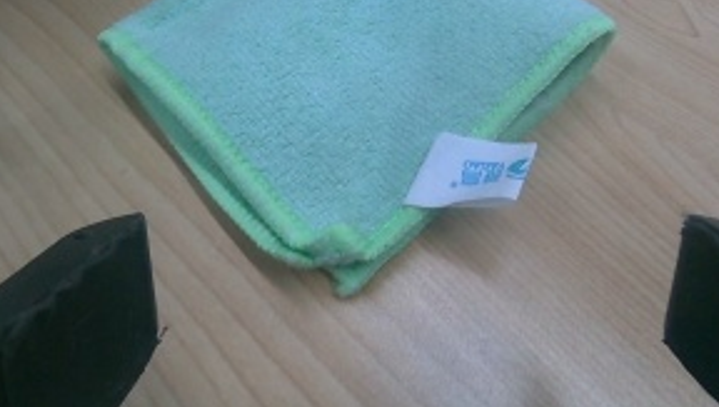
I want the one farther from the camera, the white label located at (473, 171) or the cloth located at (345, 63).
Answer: The cloth
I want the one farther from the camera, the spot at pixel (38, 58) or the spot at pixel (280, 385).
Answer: The spot at pixel (38, 58)
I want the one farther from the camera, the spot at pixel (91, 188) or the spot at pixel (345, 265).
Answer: The spot at pixel (91, 188)
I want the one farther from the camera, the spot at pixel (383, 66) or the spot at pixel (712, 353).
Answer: The spot at pixel (383, 66)
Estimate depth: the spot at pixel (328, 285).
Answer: 153 millimeters
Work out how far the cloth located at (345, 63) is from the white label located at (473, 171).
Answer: 53 millimeters
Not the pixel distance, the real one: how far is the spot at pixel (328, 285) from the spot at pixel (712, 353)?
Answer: 95 millimeters
